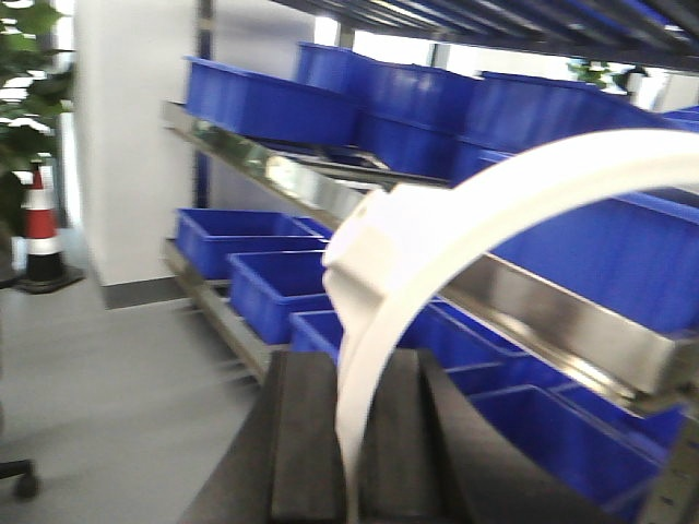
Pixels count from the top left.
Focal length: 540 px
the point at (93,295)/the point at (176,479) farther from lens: the point at (93,295)
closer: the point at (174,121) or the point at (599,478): the point at (599,478)
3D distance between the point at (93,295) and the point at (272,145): 1.37 m
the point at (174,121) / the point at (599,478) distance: 1.61 m
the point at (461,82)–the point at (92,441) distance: 1.55 m
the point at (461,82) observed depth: 1.66 m
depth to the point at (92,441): 1.68 m
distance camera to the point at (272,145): 1.64 m
